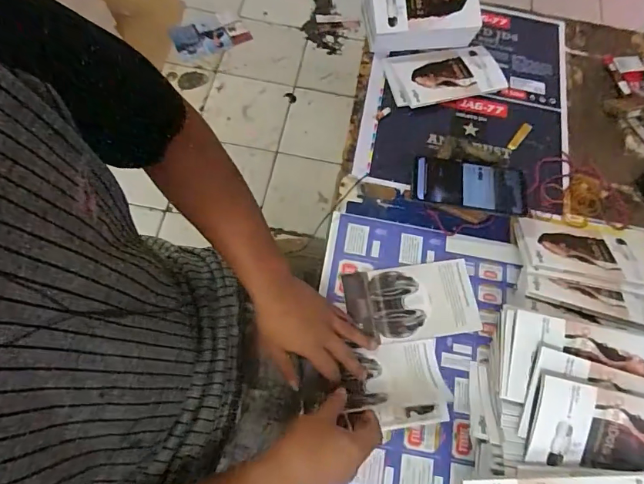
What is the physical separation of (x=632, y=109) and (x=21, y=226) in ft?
2.81

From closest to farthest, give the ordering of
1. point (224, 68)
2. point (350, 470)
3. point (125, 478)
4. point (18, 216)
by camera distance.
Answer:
point (18, 216) < point (125, 478) < point (350, 470) < point (224, 68)

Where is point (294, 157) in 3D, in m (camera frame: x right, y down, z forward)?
(-0.097, -0.299, 1.537)

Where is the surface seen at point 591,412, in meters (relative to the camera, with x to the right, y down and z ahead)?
(0.279, 0.177, 0.450)

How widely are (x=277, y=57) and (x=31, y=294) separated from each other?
1.68 meters

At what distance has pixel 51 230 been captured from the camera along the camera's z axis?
0.26 m

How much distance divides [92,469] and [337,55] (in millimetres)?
1685

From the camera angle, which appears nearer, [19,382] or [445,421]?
[19,382]

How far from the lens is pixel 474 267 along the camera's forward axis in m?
0.61

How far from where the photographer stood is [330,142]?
1532 millimetres

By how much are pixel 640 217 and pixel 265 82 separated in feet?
4.48

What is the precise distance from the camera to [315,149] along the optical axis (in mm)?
1543

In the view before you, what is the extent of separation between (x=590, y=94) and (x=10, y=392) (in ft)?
2.88

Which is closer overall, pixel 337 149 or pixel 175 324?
pixel 175 324

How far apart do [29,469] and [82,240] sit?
0.475ft

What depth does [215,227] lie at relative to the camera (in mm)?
461

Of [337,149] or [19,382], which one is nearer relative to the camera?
[19,382]

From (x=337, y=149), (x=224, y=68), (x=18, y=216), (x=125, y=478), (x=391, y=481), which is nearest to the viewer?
(x=18, y=216)

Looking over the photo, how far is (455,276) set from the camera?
60.3 centimetres

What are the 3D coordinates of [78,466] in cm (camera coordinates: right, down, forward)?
(-17.9, 16.5, 31.8)

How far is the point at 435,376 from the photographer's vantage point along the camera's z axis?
1.791ft

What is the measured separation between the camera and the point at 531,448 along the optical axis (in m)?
0.46

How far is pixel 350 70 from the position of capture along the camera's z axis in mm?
1675
